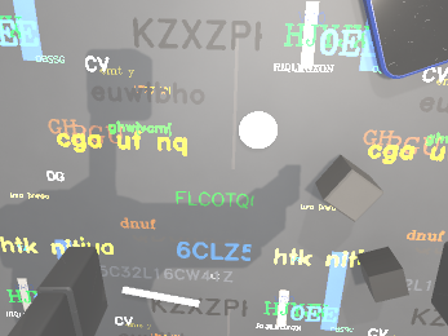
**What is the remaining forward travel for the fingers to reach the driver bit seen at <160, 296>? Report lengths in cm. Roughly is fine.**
11 centimetres along the approach axis.

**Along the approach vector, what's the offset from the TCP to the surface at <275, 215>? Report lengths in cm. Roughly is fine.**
About 11 centimetres, forward only.

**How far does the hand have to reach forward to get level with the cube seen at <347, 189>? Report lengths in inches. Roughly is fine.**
Roughly 3 inches.

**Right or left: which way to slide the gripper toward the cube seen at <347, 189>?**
I'm going with right.

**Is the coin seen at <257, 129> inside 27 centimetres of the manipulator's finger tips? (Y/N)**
Y

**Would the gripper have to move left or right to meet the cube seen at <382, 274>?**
That's right.

